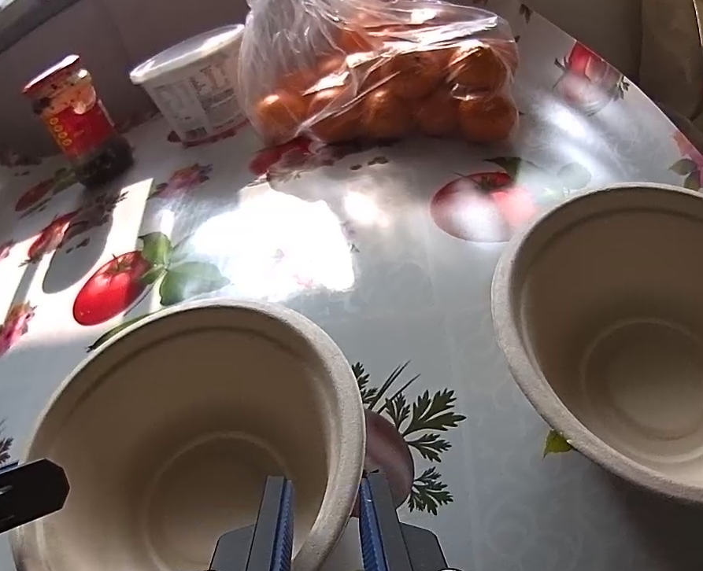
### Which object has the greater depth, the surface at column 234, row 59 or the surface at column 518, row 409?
the surface at column 234, row 59

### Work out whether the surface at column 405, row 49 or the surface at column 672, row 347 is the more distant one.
the surface at column 405, row 49

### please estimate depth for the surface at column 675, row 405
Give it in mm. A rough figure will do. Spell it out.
one hundred fifty-one millimetres

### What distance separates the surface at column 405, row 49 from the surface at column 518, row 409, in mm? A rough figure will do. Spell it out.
two hundred forty-two millimetres

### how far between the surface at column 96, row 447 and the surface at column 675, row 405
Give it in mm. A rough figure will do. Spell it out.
two hundred twenty-nine millimetres

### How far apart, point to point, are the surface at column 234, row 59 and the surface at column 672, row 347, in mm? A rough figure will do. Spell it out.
four hundred one millimetres

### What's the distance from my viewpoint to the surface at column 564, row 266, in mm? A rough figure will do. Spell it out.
one hundred sixty-nine millimetres

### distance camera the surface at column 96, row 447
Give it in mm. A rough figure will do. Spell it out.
one hundred sixty-six millimetres

